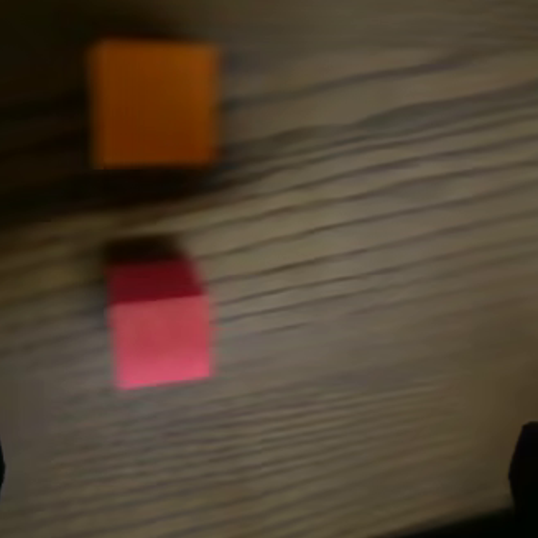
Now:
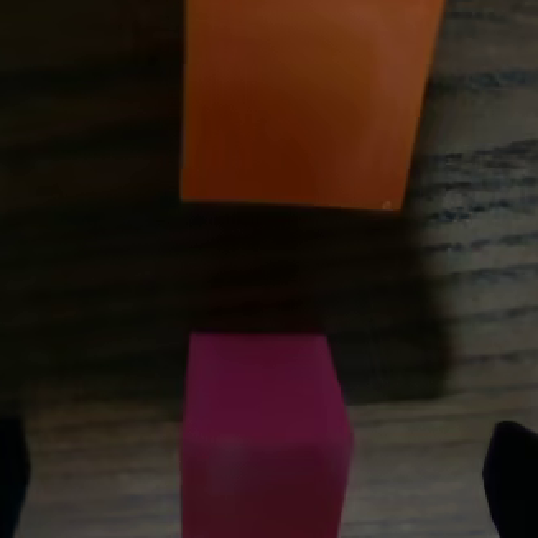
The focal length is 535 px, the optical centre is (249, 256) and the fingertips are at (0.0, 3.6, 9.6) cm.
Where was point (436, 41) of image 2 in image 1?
[213, 84]
